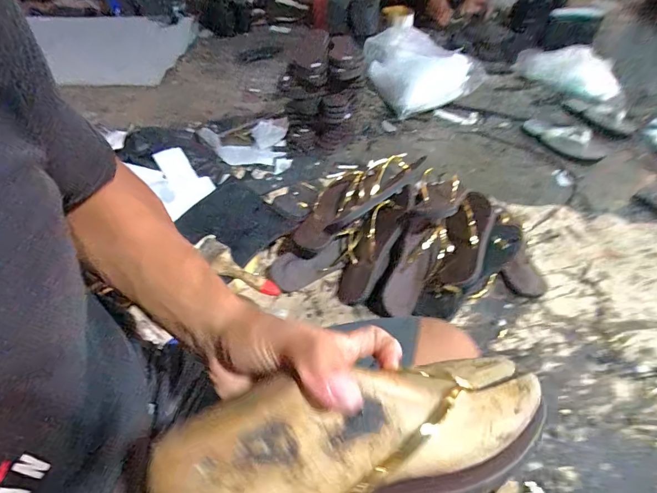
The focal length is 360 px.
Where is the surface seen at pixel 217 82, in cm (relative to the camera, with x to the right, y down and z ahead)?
(-46.9, -69.2, 153.1)

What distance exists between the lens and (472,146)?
107.9 centimetres

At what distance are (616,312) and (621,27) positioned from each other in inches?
75.22

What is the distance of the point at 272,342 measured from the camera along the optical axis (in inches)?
8.33

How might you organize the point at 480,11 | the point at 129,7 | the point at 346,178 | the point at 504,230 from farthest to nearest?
1. the point at 129,7
2. the point at 480,11
3. the point at 346,178
4. the point at 504,230

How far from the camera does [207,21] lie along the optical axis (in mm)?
2104

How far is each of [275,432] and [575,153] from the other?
1.098 metres

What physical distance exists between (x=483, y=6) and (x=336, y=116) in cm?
133.2

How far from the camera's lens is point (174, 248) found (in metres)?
0.297

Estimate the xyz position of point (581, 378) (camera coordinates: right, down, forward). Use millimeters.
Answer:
(402, 209, 580)

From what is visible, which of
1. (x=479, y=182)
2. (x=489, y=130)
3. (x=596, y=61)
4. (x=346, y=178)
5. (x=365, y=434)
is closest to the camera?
(x=365, y=434)

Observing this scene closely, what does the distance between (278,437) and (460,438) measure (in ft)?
0.355

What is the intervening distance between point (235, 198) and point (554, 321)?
0.641 m

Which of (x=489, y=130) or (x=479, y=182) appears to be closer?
(x=479, y=182)

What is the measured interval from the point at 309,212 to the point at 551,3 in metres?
1.898

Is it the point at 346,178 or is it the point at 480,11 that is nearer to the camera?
the point at 346,178

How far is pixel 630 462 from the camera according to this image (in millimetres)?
504

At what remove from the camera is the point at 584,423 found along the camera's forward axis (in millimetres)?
537

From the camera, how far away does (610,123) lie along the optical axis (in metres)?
1.097

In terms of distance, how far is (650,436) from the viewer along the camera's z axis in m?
0.527

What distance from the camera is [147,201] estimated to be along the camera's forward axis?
1.040 ft

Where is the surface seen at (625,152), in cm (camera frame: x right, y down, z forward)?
(82.6, -26.1, 101.6)

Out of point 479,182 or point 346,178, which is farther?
point 479,182
